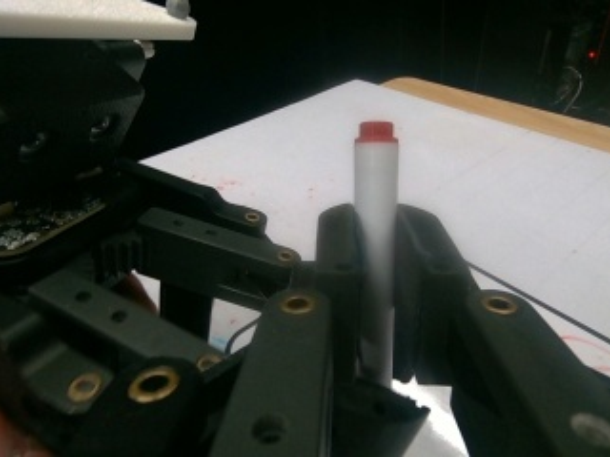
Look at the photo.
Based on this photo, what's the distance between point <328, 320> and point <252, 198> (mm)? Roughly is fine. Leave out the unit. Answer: 320
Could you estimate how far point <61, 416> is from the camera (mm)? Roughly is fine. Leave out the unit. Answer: 79
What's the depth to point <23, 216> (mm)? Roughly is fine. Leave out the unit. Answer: 111
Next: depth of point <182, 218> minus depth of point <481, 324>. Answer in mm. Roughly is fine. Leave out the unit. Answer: 72
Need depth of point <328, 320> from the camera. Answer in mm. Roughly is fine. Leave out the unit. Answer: 67
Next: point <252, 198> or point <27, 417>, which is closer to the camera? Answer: point <27, 417>
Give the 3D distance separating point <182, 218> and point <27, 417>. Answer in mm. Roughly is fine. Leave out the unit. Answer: 66
